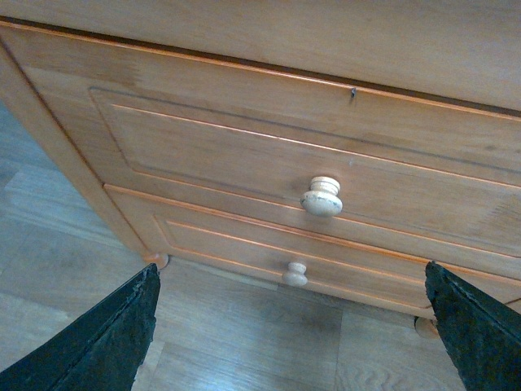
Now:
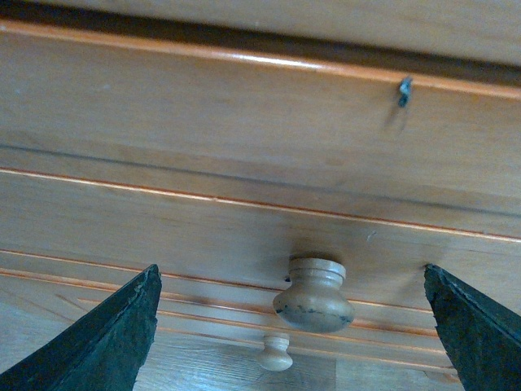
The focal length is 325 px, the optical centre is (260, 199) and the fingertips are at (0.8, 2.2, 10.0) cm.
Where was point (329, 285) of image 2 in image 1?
[331, 191]
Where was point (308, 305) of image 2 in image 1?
[318, 195]
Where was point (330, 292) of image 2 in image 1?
[329, 192]
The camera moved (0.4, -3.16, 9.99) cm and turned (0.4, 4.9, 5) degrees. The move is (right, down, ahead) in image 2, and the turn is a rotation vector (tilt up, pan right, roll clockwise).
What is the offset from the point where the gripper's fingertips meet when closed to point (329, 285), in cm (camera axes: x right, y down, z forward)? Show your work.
Same point in image 1: (331, 191)
Lens distortion: small
With the camera's turn undone = (331, 191) rotated by (-0.4, -4.9, -5) degrees = (302, 189)
Parallax in y = 189 − 285 = -96 px
Pixels from centre = 189 − 199 = -10 px
Depth = (focal length × move down − pixels from centre × move ahead) ÷ parallax = (325 × (-3.16) − (-10) × 9.99) ÷ (-96) = (-1027 − (-99.9)) ÷ (-96) = -927.1 ÷ (-96) = 9.7 cm
Right of the camera = (x − centre x) × depth ÷ focal length = (329 − 260) × 9.7 ÷ 325 = 2.1 cm
Down from the camera = (y − centre y) × depth ÷ focal length = (285 − 199) × 9.7 ÷ 325 = 2.6 cm
From the fingertips = (right, down, depth) − fingertips = (2.1, 2.6, 9.7) − (0.8, 2.2, 10.0) = (1.3, 0.4, -0.3) cm
Would the fingertips close on that exact spot? yes
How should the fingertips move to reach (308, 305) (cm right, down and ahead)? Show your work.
Same point in image 1: (318, 195)
Lens distortion: small
With the camera's turn undone = (318, 195) rotated by (-0.4, -4.9, -5) degrees = (289, 194)
Parallax in y = 194 − 305 = -111 px
Pixels from centre = 194 − 199 = -5 px
Depth = (focal length × move down − pixels from centre × move ahead) ÷ parallax = (325 × (-3.16) − (-5) × 9.99) ÷ (-111) = (-1027 − (-49.95)) ÷ (-111) = -977.05 ÷ (-111) = 8.8 cm
Right of the camera = (x − centre x) × depth ÷ focal length = (308 − 260) × 8.8 ÷ 325 = 1.3 cm
Down from the camera = (y − centre y) × depth ÷ focal length = (305 − 199) × 8.8 ÷ 325 = 2.9 cm
From the fingertips = (right, down, depth) − fingertips = (1.3, 2.9, 8.8) − (0.8, 2.2, 10.0) = (0.5, 0.7, -1.2) cm
Would the fingertips close on that exact spot? yes
